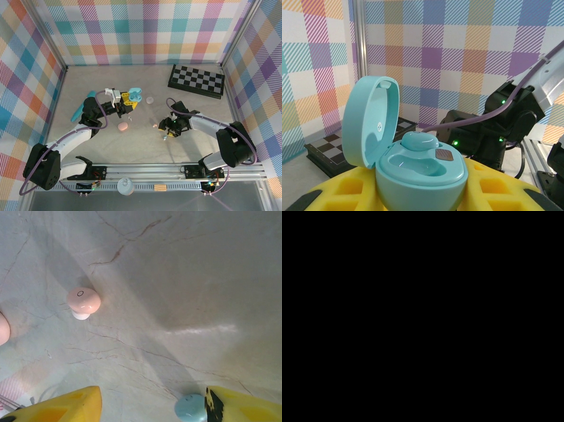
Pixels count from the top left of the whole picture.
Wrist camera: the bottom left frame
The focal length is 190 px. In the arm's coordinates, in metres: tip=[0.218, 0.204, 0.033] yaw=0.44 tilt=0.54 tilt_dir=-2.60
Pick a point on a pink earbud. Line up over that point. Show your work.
Pink earbud: pixel (83, 302)
Going straight down, the gripper lands at: (174, 365)
Offset right in the picture ≈ -0.053 m
Offset up in the picture ≈ 0.035 m
Picture right, in the arm's axes = (cos(yaw), sin(yaw)) = (cos(0.44), sin(0.44)) = (0.905, 0.426)
Picture up, in the arm's axes = (-sin(yaw), cos(yaw)) = (-0.426, 0.905)
Move = offset right × picture right + offset up × picture up = -0.053 × (0.905, 0.426) + 0.035 × (-0.426, 0.905) = (-0.063, 0.009) m
New position = tip + move = (0.218, 0.204) + (-0.063, 0.009) = (0.155, 0.213) m
Length of the move = √((-0.063)² + 0.009²) = 0.064 m
Lined up to begin with (within 0.02 m)? 0.064 ≥ 0.02, so no
